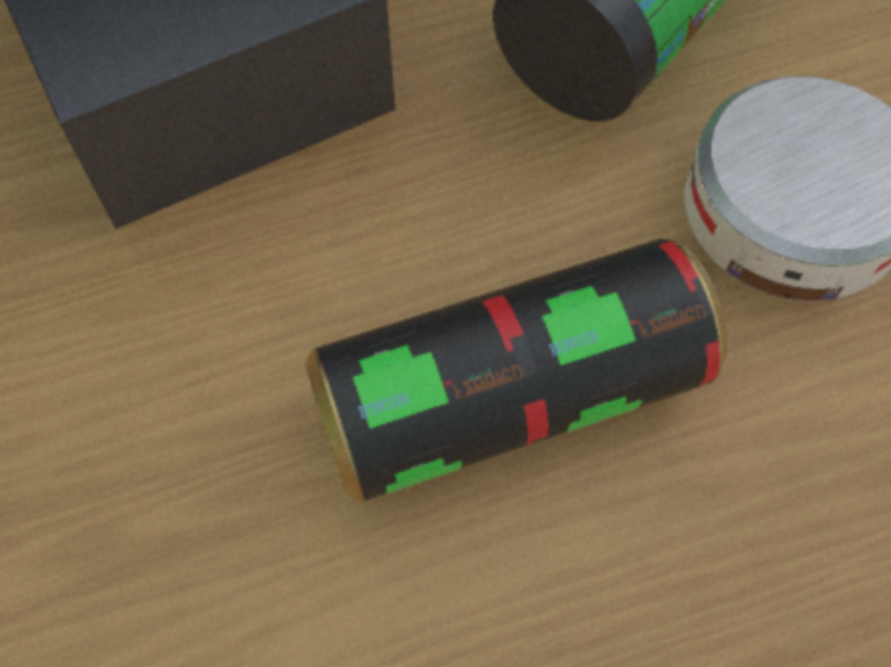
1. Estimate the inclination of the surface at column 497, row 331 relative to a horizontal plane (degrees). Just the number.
5
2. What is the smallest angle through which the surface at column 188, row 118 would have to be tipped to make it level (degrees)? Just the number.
90
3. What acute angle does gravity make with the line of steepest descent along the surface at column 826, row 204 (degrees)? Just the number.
90
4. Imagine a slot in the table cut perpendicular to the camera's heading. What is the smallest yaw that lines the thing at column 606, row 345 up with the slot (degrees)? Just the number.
20
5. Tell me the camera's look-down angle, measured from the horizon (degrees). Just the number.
63
